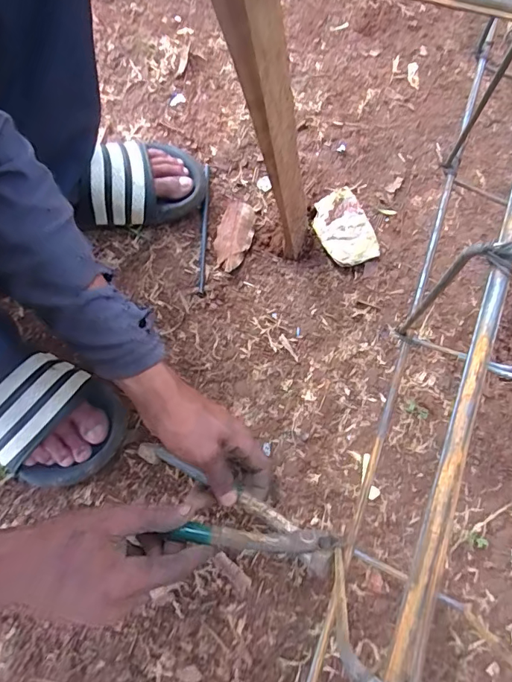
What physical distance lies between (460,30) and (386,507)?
70.0 cm

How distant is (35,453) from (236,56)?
1.418ft

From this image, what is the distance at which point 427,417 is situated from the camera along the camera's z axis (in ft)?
1.601

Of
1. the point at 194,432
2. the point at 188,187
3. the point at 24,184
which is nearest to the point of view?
the point at 24,184

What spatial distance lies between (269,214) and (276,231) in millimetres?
27

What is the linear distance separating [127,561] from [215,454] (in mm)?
102

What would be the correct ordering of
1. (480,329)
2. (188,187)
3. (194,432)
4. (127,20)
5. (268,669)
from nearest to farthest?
1. (480,329)
2. (194,432)
3. (268,669)
4. (188,187)
5. (127,20)

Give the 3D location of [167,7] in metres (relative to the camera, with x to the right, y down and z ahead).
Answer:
(-0.140, -0.540, 0.668)

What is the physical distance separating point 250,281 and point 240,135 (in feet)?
0.733

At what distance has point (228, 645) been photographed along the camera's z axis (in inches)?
18.45

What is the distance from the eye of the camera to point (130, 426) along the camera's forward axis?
0.525 m

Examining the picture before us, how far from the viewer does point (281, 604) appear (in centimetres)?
47.1

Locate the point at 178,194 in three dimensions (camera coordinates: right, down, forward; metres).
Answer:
(-0.096, -0.194, 0.561)

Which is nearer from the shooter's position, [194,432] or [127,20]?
[194,432]

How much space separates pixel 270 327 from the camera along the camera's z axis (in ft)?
1.740

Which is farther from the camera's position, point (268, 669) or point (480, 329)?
point (268, 669)

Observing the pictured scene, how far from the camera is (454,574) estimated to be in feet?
1.505

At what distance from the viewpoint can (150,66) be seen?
640mm

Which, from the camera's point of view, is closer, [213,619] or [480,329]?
[480,329]

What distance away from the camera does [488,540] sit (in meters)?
0.459

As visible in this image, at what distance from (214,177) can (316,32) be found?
30.4 cm

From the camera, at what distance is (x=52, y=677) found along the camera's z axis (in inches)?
19.17

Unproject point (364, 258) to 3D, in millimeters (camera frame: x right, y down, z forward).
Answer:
(137, -106, 520)
